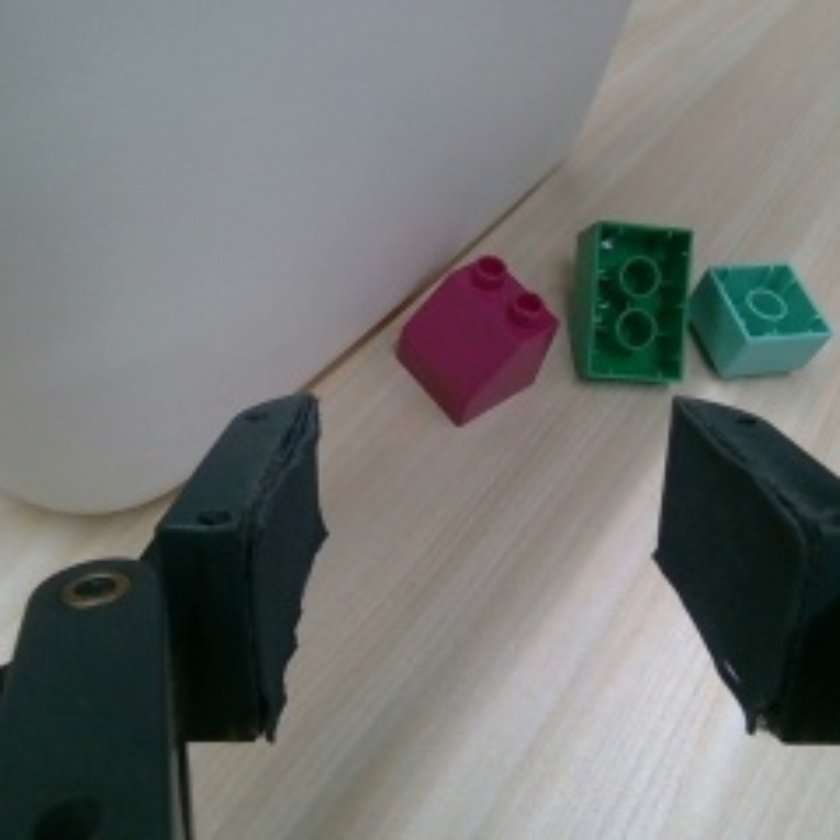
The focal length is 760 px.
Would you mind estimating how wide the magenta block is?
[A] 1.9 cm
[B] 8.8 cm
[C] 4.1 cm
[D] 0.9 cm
[C] 4.1 cm
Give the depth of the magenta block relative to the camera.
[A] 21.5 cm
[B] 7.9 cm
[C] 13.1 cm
[A] 21.5 cm
